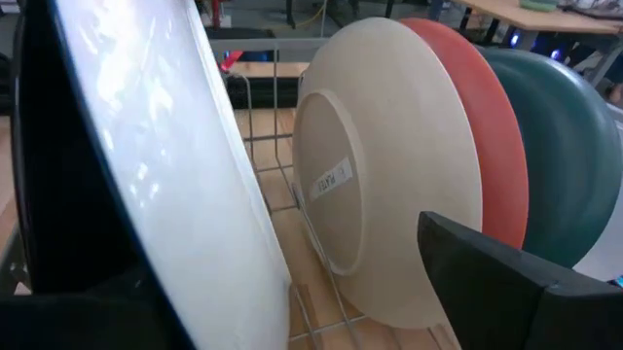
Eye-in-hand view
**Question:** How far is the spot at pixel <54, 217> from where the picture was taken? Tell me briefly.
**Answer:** 7.4 centimeters from the camera.

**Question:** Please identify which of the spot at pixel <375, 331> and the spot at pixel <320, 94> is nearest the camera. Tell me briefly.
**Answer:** Looks like the spot at pixel <320, 94>.

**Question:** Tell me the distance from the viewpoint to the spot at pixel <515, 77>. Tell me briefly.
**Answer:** 20.2 centimeters or so.

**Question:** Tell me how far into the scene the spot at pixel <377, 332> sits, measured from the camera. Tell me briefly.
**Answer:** It's roughly 23.0 centimeters from the lens.

